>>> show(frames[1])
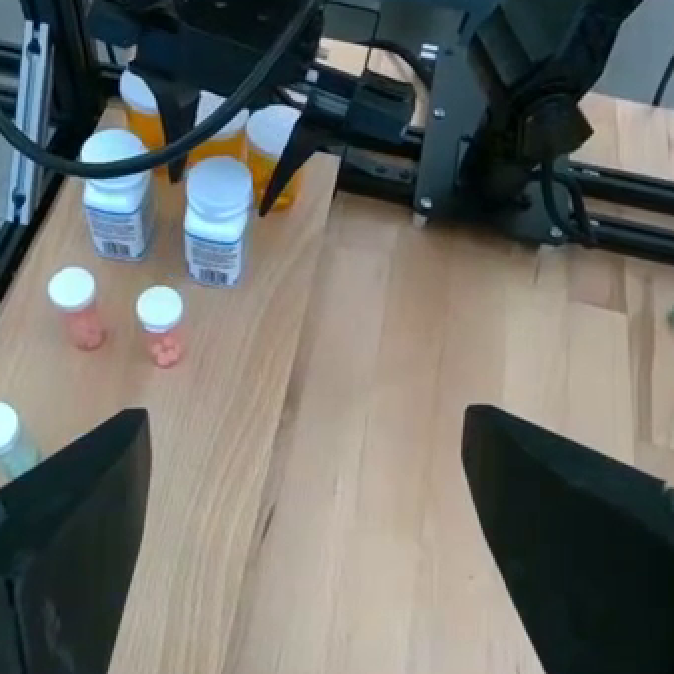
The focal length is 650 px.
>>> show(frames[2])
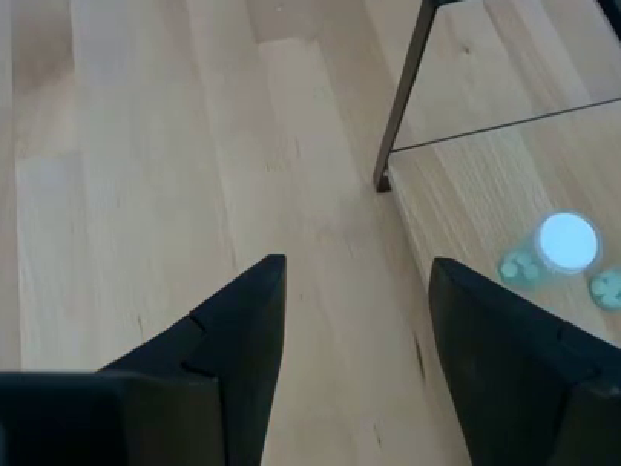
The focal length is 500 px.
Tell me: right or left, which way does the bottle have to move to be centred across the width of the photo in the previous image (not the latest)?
Right
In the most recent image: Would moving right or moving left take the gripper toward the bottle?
Right
